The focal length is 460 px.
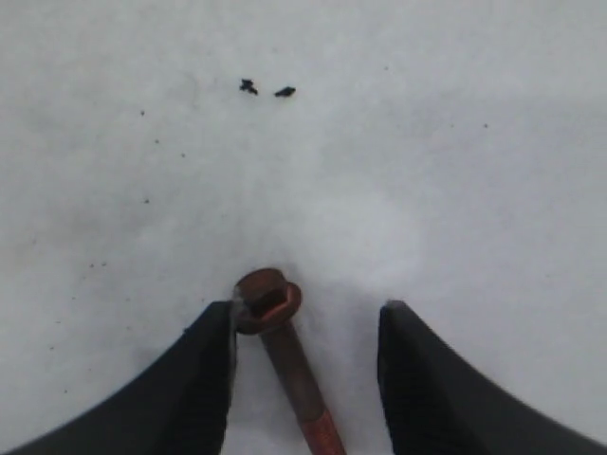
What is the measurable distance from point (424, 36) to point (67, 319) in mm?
124

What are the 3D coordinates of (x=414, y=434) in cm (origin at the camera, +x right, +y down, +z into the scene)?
(1.9, 4.2, 8.6)

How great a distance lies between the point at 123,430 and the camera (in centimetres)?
6.2

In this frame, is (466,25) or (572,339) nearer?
(466,25)

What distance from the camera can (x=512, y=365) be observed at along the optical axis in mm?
152

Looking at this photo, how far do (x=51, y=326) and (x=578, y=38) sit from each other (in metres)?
0.163

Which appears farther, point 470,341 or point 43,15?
point 470,341

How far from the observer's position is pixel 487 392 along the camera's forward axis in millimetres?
78

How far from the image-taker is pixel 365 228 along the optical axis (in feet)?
0.435

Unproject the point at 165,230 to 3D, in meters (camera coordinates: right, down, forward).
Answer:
(-0.039, 0.006, 0.127)

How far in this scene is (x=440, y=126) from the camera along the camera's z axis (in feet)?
0.412

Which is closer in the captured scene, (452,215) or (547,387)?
(452,215)

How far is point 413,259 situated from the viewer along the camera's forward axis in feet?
0.449

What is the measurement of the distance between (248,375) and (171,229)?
0.052m

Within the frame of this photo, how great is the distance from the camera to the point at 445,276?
0.140 metres

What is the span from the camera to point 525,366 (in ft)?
0.501

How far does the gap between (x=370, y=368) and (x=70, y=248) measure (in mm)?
95

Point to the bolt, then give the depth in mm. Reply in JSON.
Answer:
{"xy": [289, 364], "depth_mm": 136}
